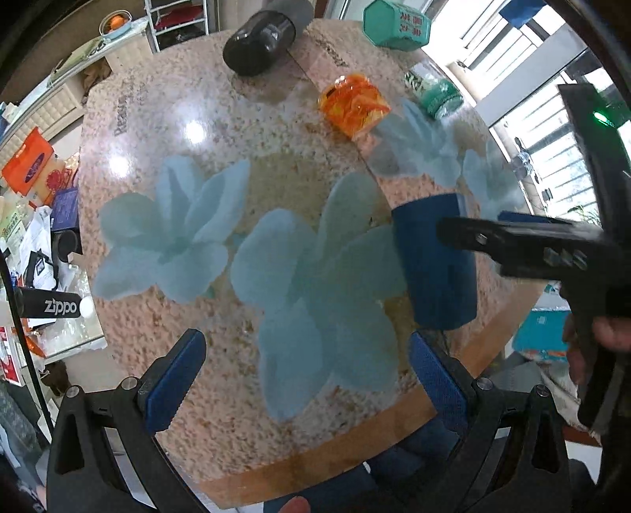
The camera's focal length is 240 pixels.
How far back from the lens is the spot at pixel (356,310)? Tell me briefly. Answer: Around 21.7 cm.
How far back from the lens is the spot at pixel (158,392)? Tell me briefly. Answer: Around 6.2 cm.
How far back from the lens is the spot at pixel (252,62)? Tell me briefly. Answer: Around 20.6 cm.
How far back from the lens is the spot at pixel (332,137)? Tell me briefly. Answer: Around 24.0 cm.
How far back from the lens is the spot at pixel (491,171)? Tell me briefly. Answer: Around 29.2 cm.
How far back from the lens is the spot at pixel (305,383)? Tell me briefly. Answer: Around 19.9 cm.
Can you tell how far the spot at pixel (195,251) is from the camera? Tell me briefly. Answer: Estimated at 19.8 cm.
